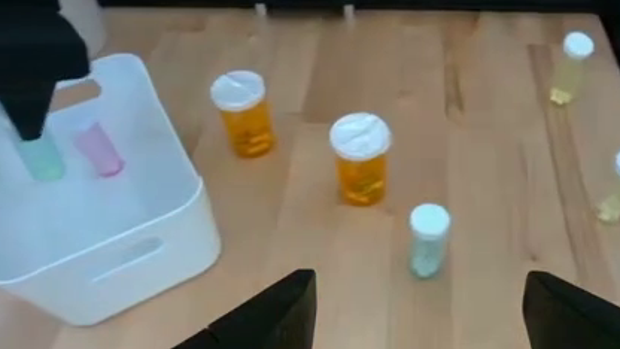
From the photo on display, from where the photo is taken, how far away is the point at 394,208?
1.313ft

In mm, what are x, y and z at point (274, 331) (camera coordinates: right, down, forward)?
(-6, 26, 78)

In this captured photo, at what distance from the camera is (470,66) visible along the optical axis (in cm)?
51.6

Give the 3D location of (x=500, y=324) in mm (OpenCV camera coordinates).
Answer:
(134, 106, 319)

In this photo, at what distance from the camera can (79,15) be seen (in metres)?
0.566

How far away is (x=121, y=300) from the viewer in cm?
35.5

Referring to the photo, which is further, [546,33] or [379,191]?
[546,33]

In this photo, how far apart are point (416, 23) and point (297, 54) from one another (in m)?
0.149

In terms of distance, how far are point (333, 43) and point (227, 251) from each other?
0.288 meters

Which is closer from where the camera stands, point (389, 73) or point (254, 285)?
point (254, 285)

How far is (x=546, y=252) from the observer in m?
0.353

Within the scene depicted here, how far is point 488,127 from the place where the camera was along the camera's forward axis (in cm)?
45.2

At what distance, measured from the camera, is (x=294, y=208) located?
0.413m

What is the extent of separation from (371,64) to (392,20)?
90 millimetres

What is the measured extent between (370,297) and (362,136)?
0.395 ft

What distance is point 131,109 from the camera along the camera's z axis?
46.2 centimetres

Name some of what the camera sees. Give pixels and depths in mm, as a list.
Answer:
- pink bottle (99, 151): 439 mm

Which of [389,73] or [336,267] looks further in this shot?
[389,73]
